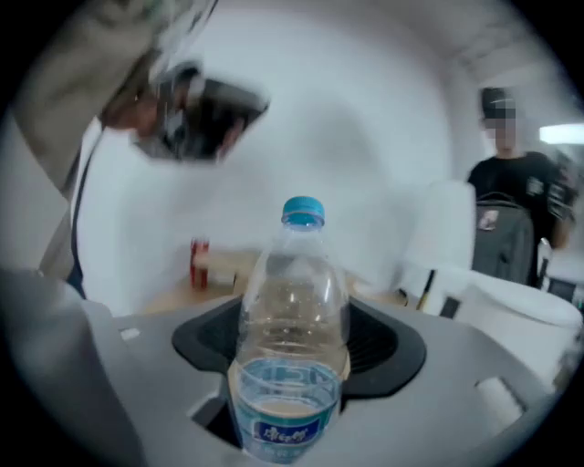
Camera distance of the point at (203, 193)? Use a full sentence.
The point at (203, 193) lies at roughly 0.392 m from the camera.
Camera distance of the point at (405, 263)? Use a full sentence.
The point at (405, 263) lies at roughly 0.544 m from the camera.
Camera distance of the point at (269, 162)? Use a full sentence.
The point at (269, 162) lies at roughly 0.408 m from the camera.
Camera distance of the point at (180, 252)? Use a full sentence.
The point at (180, 252) lies at roughly 0.402 m from the camera.
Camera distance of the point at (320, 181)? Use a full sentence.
The point at (320, 181) lies at roughly 0.439 m from the camera.
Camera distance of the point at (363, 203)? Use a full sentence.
The point at (363, 203) lies at roughly 0.473 m from the camera.
